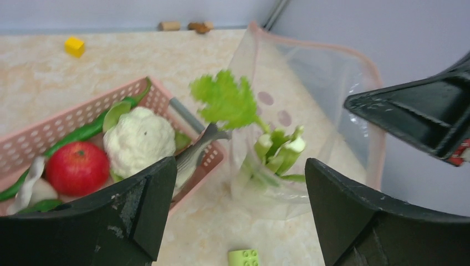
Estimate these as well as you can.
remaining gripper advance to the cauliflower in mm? 137
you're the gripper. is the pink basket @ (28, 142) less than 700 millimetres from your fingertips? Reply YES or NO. YES.
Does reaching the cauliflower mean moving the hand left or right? left
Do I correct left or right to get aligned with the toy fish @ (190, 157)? left
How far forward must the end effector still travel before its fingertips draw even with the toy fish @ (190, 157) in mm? 135
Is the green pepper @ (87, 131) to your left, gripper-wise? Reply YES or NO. YES.
